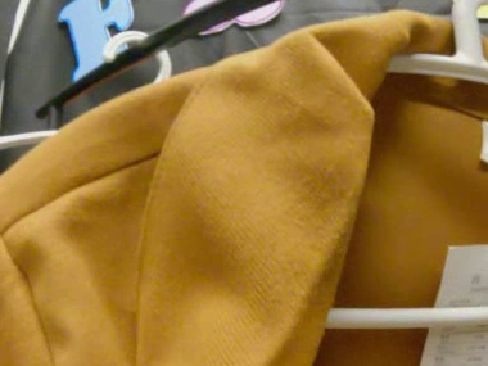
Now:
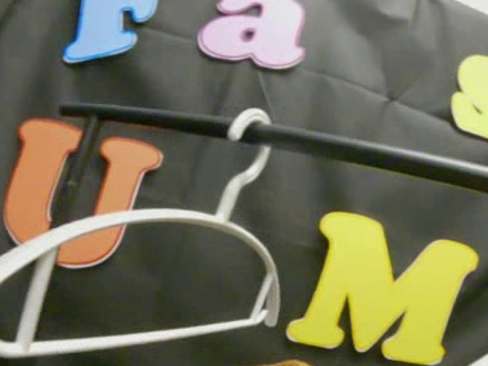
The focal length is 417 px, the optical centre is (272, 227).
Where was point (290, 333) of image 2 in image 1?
hidden
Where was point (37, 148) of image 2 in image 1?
hidden
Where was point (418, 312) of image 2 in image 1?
out of view
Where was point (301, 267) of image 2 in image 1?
hidden
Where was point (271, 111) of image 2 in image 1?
hidden
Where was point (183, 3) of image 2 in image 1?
[156, 0]
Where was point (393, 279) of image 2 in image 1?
hidden
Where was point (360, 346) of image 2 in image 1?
hidden
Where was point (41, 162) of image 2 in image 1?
hidden
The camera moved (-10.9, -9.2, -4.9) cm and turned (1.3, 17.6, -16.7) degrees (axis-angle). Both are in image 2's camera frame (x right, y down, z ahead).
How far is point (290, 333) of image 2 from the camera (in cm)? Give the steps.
Same point in image 1: hidden, so can't triangulate
Estimated depth ≈ 68.2 cm
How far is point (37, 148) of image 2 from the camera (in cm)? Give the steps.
Same point in image 1: hidden, so can't triangulate
Estimated depth ≈ 67.0 cm
